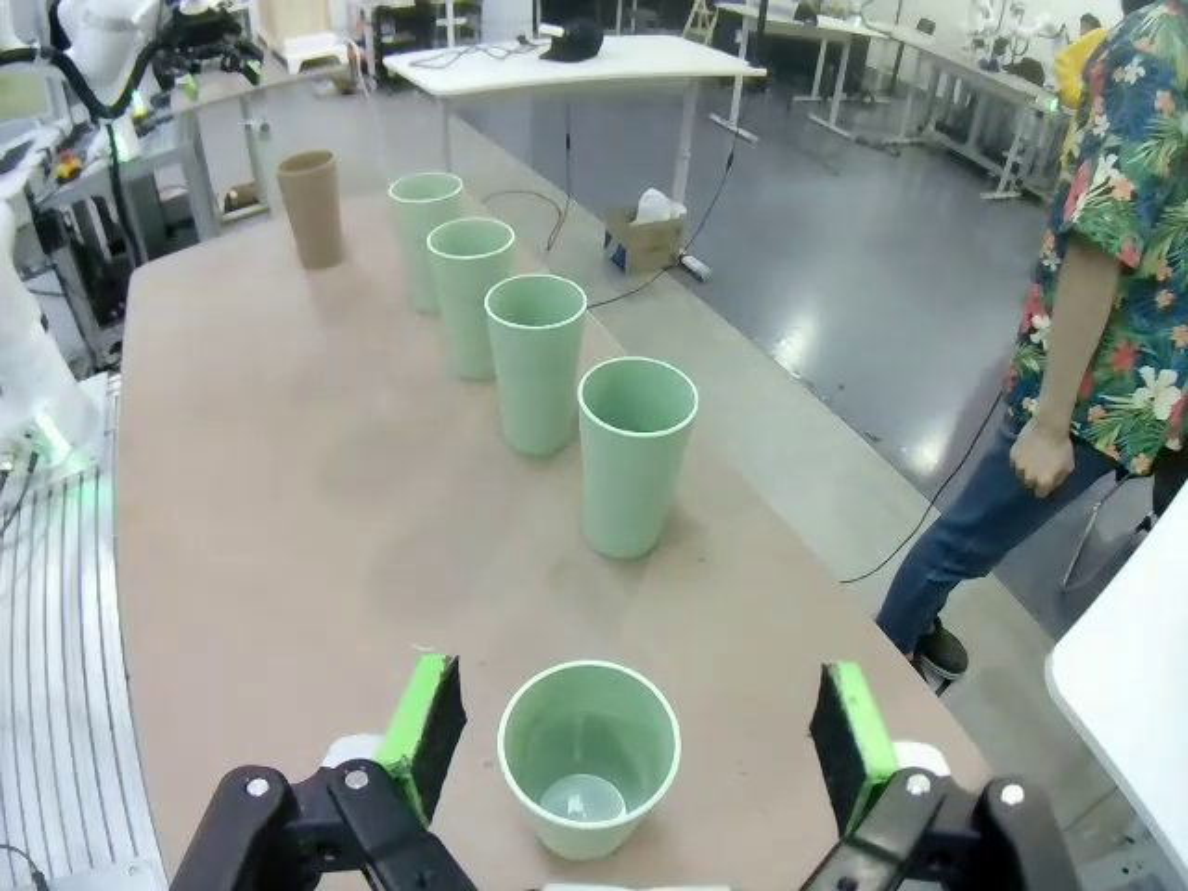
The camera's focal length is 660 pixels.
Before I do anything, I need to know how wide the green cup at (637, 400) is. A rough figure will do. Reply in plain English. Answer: Somewhere near 0.07 metres.
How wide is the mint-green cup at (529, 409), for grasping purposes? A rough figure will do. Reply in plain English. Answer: I'd put it at 0.07 metres.
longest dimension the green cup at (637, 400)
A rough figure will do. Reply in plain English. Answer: 0.17 metres.
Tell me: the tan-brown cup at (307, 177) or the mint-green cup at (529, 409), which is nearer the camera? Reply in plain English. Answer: It looks like the mint-green cup is nearer.
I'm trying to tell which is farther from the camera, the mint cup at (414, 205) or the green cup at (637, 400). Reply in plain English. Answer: The mint cup is further.
